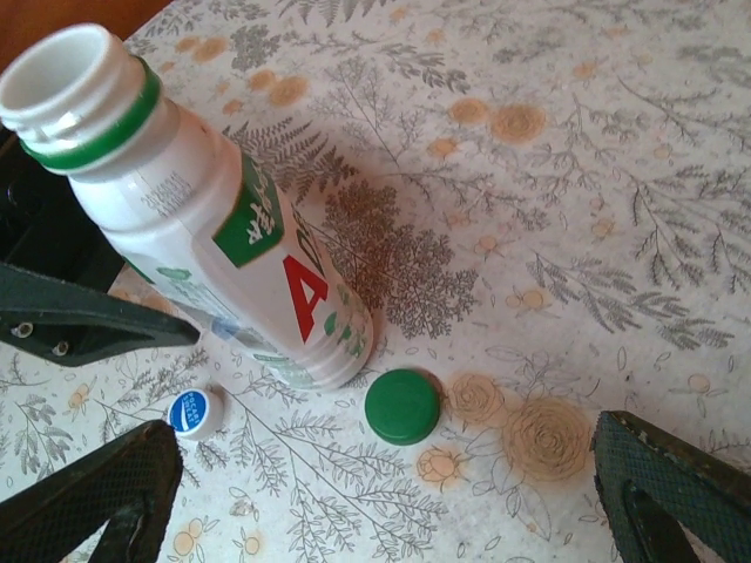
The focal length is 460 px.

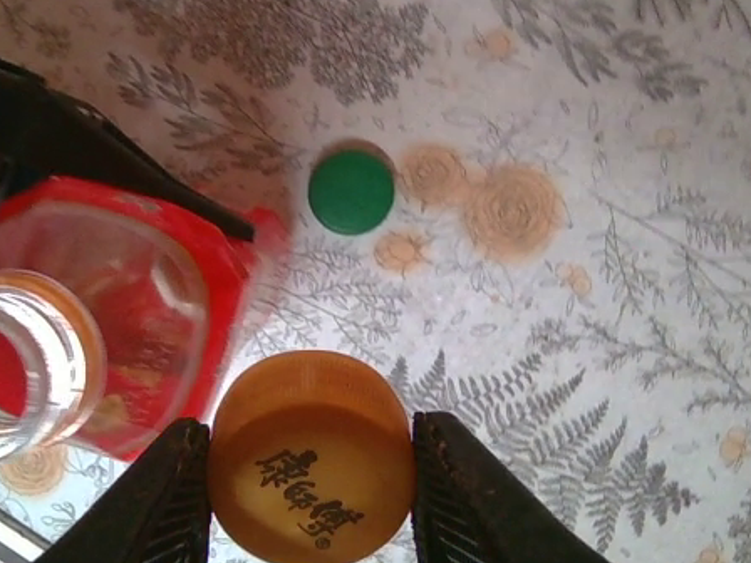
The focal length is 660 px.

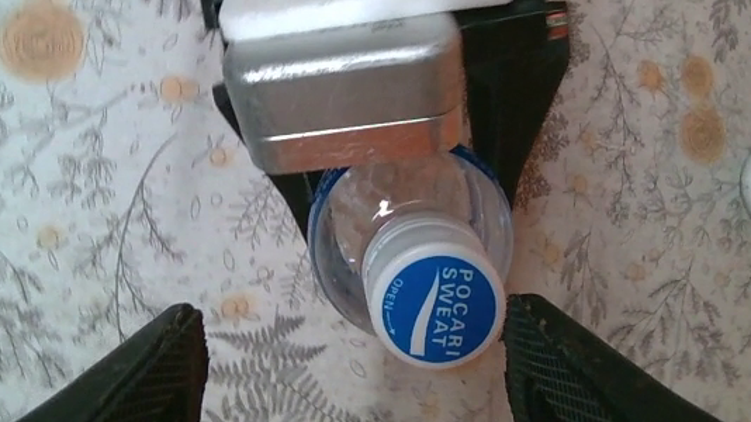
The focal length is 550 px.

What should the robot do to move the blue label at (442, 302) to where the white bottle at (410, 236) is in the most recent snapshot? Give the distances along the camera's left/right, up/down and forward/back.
Left 6 millimeters, then up 13 millimeters, then forward 4 millimeters.
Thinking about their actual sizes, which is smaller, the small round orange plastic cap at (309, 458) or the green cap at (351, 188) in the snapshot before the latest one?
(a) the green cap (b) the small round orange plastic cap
b
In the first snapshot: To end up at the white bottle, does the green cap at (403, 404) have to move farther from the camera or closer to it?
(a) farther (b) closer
b
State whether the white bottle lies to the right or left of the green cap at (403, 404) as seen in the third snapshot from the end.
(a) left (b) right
a
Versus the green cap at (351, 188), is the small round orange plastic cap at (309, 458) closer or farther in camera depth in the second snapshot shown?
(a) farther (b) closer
b
